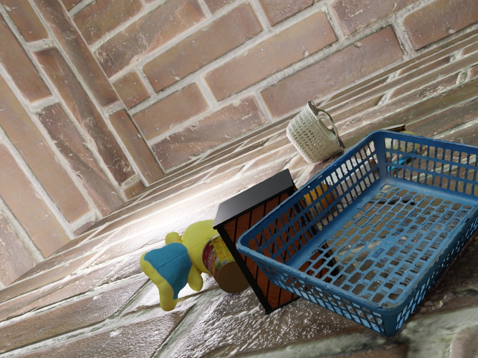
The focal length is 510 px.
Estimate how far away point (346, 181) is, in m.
1.13
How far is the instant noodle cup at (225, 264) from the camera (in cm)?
99.7
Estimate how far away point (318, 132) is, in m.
1.59
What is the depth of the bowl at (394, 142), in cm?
123.6
